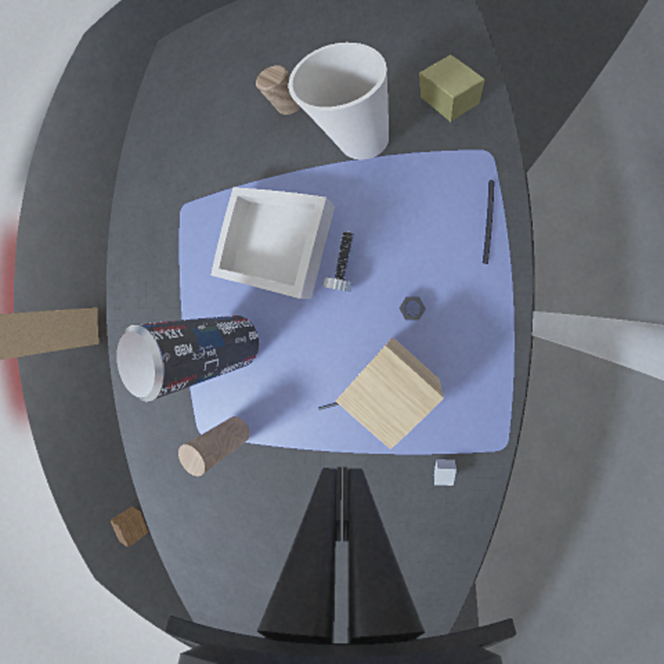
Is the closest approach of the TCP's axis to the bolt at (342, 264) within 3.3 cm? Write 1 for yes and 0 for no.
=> 0
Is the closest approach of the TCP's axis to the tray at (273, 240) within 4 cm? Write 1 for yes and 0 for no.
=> 0
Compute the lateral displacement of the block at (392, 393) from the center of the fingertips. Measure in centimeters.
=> 3.4 cm right.
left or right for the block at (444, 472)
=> Right.
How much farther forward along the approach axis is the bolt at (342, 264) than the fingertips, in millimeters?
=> 175 mm.
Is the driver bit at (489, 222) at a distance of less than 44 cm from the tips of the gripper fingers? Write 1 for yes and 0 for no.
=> 1
